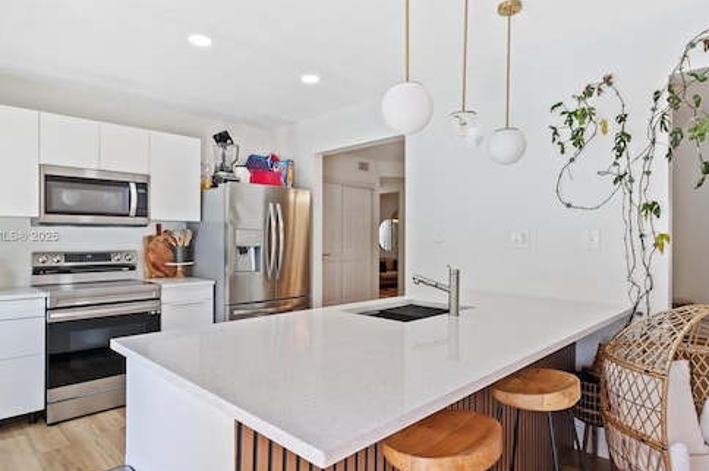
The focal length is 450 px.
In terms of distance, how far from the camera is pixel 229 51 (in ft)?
9.34

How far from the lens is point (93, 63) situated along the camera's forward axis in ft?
9.76

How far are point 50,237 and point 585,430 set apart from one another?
382 cm

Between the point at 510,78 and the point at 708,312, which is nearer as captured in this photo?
the point at 708,312

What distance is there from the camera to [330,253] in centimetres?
545

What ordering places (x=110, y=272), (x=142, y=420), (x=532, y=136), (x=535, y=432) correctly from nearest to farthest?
1. (x=142, y=420)
2. (x=535, y=432)
3. (x=532, y=136)
4. (x=110, y=272)

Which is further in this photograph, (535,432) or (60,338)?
(60,338)

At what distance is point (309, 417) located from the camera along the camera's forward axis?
0.94 metres

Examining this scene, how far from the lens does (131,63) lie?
3.00 meters

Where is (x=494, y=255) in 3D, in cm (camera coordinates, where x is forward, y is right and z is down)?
(303, 92, 13)

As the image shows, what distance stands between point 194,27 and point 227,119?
1.96 meters

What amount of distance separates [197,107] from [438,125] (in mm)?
2158

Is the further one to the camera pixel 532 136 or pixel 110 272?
pixel 110 272

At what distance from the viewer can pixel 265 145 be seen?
4.86 m

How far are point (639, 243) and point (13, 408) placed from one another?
12.6ft

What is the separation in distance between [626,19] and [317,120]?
263 cm

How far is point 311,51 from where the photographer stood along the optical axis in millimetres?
2865

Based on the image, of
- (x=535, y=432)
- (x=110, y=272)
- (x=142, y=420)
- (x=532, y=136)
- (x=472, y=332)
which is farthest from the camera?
(x=110, y=272)

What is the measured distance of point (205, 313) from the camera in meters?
3.75

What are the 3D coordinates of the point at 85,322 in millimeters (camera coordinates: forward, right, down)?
(3070, -1858, 600)

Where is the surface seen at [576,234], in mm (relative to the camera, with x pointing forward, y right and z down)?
(2703, 1295, -5)

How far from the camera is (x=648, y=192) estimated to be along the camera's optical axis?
2467 mm

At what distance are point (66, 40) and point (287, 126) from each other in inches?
91.1
